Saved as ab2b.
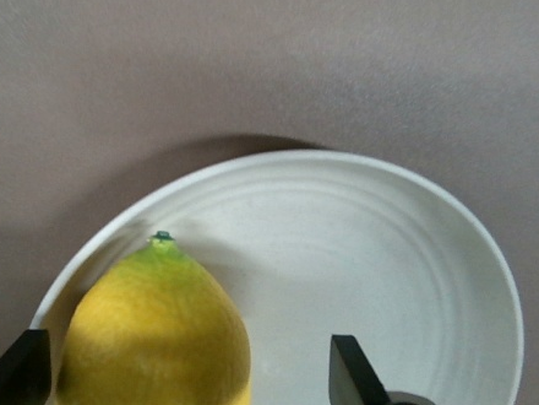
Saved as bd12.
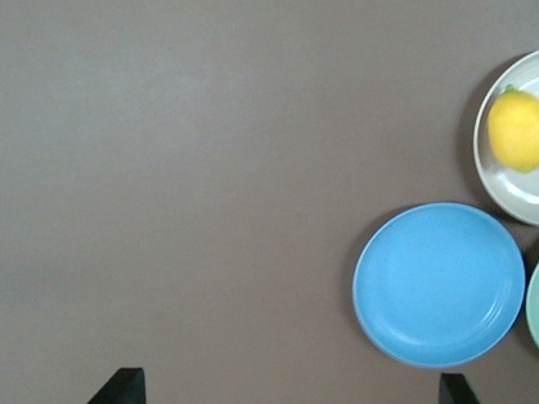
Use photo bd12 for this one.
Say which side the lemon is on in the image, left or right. Right
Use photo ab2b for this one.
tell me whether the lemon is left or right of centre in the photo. Left
